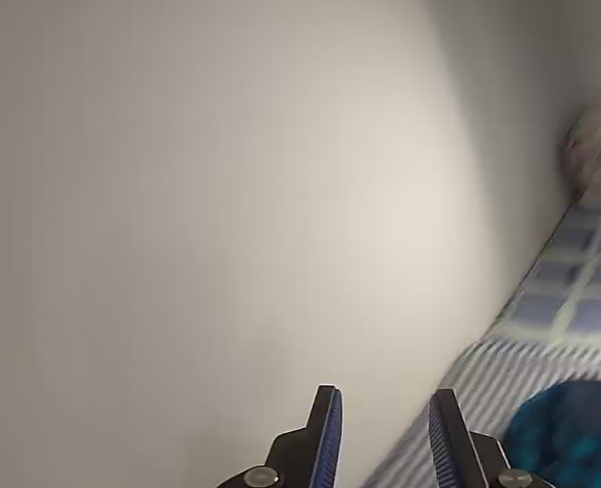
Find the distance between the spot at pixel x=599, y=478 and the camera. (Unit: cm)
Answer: Maybe 40.6 centimetres.
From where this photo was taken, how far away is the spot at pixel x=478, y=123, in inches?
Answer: The depth is 28.9 inches.
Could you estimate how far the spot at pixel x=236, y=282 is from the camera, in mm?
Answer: Its depth is about 514 millimetres.
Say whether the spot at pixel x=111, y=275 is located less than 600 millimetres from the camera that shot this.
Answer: yes
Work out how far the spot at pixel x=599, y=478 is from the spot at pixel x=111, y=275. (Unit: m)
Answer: They're about 0.670 metres apart.
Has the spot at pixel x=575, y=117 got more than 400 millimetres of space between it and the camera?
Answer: yes
